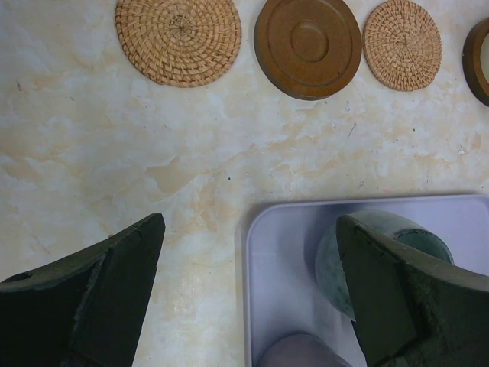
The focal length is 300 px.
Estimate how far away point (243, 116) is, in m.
0.275
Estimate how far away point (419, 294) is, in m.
0.076
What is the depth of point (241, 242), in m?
0.274
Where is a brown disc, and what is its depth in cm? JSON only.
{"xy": [308, 40], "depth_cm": 28.4}
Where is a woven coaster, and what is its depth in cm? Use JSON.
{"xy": [182, 42], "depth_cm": 25.6}
